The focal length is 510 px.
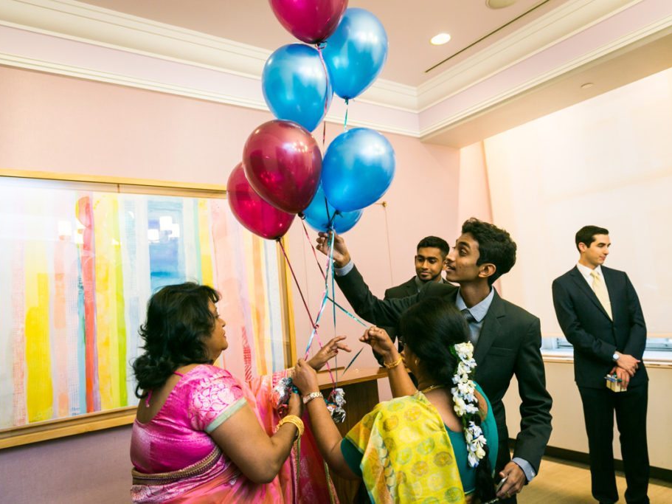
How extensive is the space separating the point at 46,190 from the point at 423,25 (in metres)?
2.39

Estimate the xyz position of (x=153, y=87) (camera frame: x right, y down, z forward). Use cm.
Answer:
(-107, -96, 295)

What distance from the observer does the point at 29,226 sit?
8.14 ft

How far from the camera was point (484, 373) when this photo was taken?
1782 millimetres

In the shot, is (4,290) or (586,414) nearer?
(4,290)

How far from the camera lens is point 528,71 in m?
3.49

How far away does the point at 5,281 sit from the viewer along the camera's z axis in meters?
2.38

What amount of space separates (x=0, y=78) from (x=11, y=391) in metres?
1.56

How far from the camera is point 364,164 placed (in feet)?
5.38

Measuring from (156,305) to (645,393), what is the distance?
295 centimetres

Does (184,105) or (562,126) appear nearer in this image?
(184,105)

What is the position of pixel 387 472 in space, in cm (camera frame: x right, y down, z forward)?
(13, 54, 125)

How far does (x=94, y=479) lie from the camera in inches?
98.2

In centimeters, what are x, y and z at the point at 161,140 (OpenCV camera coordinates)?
(-102, -66, 297)

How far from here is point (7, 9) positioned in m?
2.56

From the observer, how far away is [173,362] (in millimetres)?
1447

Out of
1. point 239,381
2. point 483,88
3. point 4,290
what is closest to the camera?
point 239,381

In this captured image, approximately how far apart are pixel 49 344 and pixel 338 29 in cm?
197

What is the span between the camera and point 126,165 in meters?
2.83

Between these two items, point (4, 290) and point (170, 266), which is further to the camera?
point (170, 266)

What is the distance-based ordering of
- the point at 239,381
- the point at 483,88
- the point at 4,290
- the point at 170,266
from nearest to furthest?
the point at 239,381, the point at 4,290, the point at 170,266, the point at 483,88

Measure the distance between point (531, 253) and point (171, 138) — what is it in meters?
3.21

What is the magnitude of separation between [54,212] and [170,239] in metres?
0.59
